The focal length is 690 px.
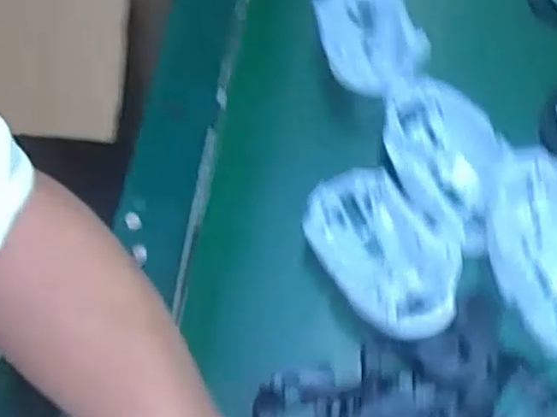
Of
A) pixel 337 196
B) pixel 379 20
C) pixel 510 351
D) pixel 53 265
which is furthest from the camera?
pixel 379 20

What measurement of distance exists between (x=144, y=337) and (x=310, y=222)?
0.432 feet

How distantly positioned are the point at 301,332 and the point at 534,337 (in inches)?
5.36

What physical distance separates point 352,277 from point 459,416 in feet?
0.325

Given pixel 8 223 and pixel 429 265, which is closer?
pixel 8 223

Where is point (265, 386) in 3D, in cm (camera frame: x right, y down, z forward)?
(-0.7, 10.1, 39.0)

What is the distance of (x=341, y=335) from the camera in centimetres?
40.5

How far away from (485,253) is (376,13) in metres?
0.203

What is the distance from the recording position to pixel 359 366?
0.394 metres

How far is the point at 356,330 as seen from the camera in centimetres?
40.3

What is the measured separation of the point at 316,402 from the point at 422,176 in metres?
0.152

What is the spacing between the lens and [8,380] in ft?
1.538

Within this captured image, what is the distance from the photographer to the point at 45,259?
13.75 inches

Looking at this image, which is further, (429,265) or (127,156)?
(127,156)

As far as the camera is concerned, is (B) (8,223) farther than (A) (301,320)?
No

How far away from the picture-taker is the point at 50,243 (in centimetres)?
35.5

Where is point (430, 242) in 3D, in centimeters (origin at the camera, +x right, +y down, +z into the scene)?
(9.0, 2.0, 40.3)

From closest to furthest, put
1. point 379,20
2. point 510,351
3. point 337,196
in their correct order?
point 510,351, point 337,196, point 379,20

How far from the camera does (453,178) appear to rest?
45.2cm

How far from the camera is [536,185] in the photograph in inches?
15.99

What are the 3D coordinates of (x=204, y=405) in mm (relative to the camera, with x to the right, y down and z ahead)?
(-35, 94, 329)

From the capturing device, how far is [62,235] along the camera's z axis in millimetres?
360

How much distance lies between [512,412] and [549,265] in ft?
0.300
